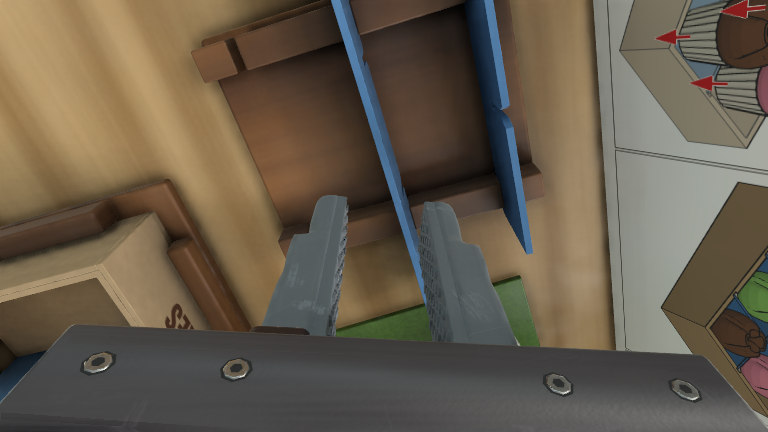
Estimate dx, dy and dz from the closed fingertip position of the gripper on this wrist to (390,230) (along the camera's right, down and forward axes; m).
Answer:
(0.003, 0.005, 0.062)

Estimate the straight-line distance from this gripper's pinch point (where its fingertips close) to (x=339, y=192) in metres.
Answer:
0.073

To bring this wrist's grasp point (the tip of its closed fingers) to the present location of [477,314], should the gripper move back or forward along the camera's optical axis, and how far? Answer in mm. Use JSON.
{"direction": "back", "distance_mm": 60}

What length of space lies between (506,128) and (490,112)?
1.05 inches

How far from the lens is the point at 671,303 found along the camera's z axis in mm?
229

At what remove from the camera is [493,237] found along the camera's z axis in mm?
251

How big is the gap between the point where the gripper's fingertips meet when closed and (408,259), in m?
0.097

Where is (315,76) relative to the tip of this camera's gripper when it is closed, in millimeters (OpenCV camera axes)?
(-32, -67, 41)

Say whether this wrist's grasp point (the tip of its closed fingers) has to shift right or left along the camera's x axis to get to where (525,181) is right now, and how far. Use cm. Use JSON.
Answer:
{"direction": "right", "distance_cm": 6.8}

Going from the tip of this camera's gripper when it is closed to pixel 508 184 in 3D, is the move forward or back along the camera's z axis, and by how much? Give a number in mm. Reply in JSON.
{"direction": "forward", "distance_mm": 33}

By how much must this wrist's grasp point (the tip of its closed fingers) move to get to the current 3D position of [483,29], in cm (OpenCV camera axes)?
(3.7, -7.1, 0.0)

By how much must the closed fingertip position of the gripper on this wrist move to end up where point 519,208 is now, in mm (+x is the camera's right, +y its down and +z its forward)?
(57, -6, 23)

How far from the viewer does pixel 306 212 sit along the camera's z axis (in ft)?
0.775

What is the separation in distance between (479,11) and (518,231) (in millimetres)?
95

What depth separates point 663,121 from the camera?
0.189 m

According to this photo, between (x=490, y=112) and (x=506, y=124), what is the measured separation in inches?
0.98

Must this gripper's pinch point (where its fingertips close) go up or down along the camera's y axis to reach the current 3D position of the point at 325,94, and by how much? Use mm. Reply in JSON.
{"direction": "up", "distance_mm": 59}

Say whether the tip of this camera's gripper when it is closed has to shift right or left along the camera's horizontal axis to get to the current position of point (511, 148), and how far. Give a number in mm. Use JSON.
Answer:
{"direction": "right", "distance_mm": 50}

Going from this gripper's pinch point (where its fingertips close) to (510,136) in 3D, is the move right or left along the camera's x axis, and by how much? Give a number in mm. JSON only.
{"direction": "right", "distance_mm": 49}

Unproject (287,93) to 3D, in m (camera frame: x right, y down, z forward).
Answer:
(-0.045, -0.057, 0.208)
